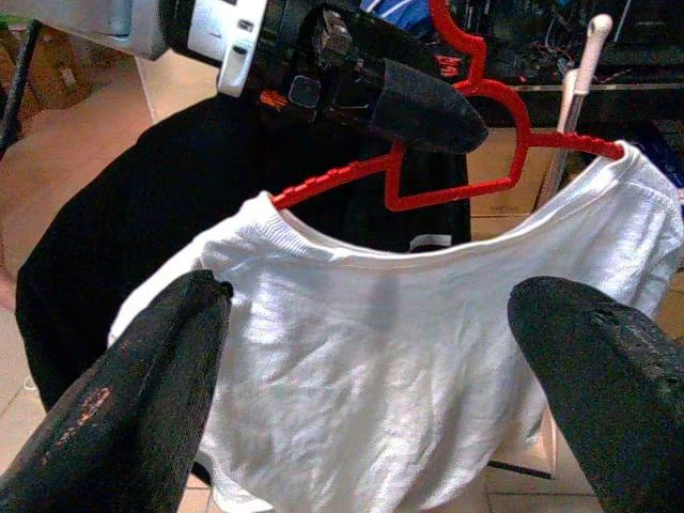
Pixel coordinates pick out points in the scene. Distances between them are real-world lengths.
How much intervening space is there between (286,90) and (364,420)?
271 millimetres

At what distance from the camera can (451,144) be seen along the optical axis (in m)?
0.173

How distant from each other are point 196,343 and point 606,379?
0.072m

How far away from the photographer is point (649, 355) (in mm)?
67

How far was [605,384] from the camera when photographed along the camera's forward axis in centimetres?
7.3

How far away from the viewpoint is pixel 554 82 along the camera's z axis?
77.7 centimetres

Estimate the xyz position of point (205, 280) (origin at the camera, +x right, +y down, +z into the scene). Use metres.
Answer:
(-0.028, 0.006, 0.091)

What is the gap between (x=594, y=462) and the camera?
7.5 centimetres

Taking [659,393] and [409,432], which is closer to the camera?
[659,393]

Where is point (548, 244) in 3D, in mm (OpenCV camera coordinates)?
(133, -6, 271)

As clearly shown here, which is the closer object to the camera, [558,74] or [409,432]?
[409,432]

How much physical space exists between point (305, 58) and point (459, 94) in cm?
6.2

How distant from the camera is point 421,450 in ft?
1.205

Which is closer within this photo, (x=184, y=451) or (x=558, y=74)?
(x=184, y=451)

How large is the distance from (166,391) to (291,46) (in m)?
0.132

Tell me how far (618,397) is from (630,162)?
221 mm

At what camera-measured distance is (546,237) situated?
0.267 m

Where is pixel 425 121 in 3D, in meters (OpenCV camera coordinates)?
(0.033, -0.050, 0.162)

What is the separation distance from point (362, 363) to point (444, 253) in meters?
0.107

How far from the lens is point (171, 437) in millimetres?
69

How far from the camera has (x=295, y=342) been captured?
0.928 feet

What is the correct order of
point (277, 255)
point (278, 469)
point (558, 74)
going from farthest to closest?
point (558, 74) → point (278, 469) → point (277, 255)

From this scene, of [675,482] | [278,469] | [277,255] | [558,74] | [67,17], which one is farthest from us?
[558,74]
